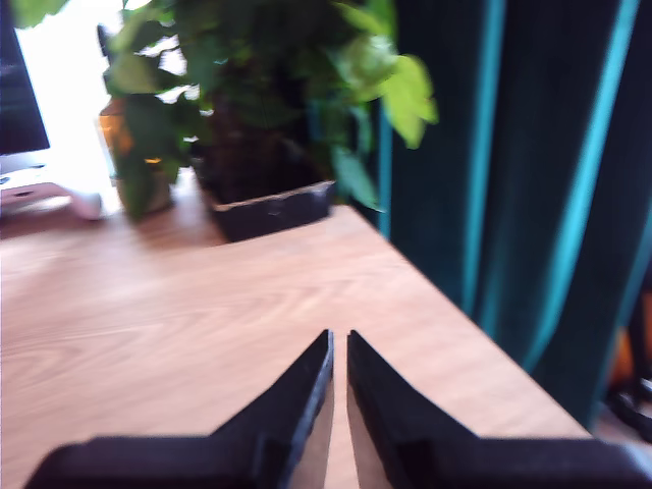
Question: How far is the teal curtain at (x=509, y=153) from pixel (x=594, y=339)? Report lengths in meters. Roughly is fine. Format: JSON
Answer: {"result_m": 0.34}

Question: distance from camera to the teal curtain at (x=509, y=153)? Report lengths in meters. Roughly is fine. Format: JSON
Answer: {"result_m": 0.64}

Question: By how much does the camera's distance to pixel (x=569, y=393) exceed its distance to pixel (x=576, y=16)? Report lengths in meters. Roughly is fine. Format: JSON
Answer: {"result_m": 0.29}

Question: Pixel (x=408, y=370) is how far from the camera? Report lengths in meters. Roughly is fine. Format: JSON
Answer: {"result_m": 0.30}

